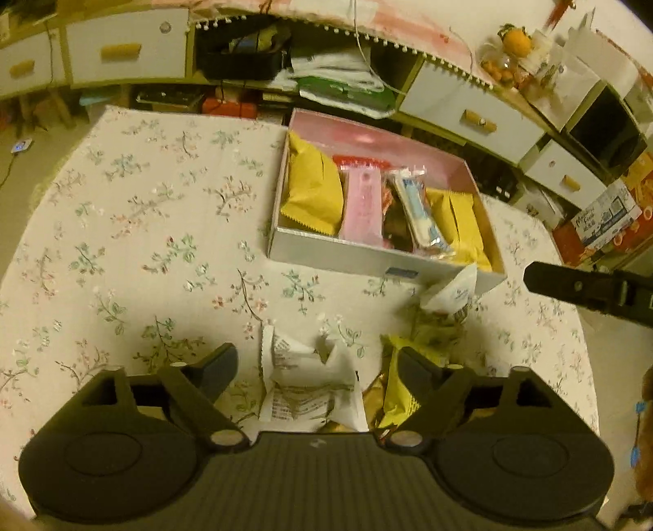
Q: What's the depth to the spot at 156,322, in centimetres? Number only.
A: 21.6
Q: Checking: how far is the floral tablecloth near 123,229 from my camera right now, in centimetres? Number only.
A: 24.1
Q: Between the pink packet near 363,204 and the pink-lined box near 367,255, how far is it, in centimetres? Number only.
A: 5.0
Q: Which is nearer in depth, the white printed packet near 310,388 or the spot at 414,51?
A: white printed packet near 310,388
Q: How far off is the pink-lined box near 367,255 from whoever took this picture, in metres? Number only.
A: 0.263
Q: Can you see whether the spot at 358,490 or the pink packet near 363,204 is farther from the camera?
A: pink packet near 363,204
